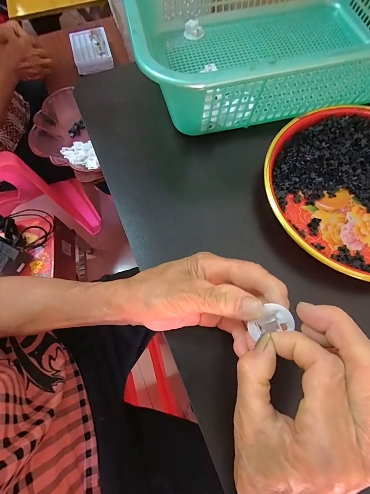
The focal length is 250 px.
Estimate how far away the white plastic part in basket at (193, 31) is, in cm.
38.3
